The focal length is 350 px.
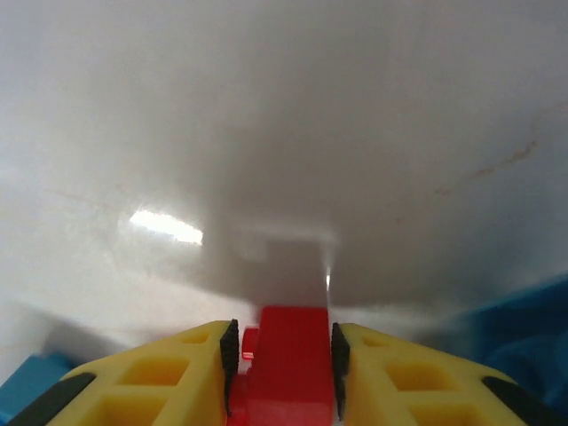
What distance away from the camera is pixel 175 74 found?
3.03 inches

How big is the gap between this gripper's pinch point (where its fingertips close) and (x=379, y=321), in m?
0.028

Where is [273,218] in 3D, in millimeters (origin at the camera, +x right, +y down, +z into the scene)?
(-2, 1, 90)

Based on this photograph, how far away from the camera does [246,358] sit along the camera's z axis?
0.094 m

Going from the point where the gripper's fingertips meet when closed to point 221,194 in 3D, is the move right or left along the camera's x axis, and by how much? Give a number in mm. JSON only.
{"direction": "left", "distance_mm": 17}

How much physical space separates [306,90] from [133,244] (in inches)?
2.47

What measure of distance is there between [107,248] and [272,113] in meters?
0.061

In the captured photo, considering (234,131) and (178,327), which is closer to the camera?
(234,131)

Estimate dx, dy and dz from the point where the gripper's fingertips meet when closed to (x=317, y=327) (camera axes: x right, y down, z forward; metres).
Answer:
(0.008, -0.003, 0.000)

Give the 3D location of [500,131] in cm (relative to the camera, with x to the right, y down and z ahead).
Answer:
(4.8, -1.8, 7.7)

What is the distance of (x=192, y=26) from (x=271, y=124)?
0.026m

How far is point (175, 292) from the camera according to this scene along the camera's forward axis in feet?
0.341

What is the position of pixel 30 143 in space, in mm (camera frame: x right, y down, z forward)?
(-63, -18, 87)

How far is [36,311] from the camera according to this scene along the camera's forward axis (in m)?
0.112

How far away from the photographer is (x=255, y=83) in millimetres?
77

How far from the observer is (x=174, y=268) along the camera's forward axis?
10.0 centimetres

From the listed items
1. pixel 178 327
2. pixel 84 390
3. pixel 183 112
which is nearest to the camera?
pixel 84 390

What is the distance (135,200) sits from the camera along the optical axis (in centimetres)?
9.1

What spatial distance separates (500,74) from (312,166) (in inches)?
1.71

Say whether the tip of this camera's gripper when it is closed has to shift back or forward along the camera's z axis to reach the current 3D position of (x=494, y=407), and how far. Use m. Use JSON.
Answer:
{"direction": "back", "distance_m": 0.040}

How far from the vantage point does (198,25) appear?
2.85 inches

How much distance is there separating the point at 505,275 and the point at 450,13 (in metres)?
0.066

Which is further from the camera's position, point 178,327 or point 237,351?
point 178,327

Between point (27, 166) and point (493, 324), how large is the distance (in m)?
0.134

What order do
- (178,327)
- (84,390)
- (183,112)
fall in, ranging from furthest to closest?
(178,327), (183,112), (84,390)

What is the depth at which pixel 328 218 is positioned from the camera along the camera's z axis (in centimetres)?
8.9

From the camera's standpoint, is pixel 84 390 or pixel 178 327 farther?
pixel 178 327
